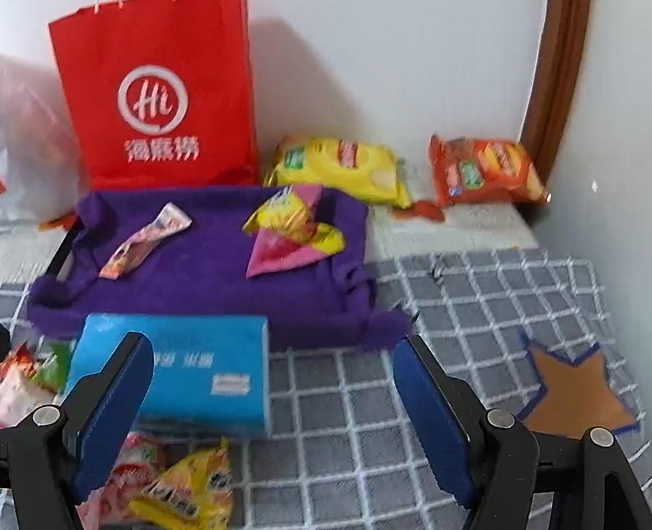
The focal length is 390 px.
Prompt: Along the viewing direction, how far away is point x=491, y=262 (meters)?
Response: Roughly 0.434 m.

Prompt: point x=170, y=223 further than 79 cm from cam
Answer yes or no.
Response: no

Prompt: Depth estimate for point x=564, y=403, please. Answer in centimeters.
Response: Its depth is about 30.6 cm.

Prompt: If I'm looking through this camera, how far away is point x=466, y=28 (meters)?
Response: I'd say 0.451 m.

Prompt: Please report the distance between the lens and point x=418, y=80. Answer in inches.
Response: Around 19.9 in.

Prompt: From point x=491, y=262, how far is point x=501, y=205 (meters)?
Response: It comes to 0.153 m.

